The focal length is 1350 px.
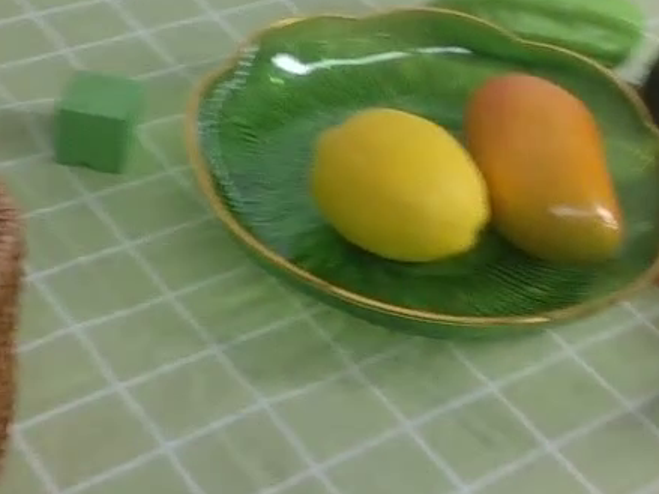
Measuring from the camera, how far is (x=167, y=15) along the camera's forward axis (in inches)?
30.08

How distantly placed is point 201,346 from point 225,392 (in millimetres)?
27

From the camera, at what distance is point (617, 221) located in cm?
60.2

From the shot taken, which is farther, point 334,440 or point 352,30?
point 352,30

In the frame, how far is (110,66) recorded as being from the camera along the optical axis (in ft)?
2.360

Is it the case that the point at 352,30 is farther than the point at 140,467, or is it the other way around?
the point at 352,30

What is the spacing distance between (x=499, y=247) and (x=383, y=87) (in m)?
0.119

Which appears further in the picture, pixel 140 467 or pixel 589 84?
pixel 589 84

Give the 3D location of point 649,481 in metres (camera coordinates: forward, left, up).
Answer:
(0.553, -0.129, -0.095)

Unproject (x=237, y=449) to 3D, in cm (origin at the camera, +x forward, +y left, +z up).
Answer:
(53.4, 3.6, -8.0)

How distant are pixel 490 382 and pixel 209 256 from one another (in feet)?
0.457

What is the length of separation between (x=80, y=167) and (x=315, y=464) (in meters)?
0.205

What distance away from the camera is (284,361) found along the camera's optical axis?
0.573 metres

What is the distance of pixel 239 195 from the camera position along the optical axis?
24.89 inches

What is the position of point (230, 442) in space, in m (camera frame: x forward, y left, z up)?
(0.536, 0.039, -0.078)

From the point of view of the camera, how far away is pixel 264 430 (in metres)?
0.543

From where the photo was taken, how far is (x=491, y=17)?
0.740 meters

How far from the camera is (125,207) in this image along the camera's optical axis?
2.078 feet

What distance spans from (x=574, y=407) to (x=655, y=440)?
0.036 metres

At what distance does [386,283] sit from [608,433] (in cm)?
11.6

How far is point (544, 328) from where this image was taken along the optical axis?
0.583 metres
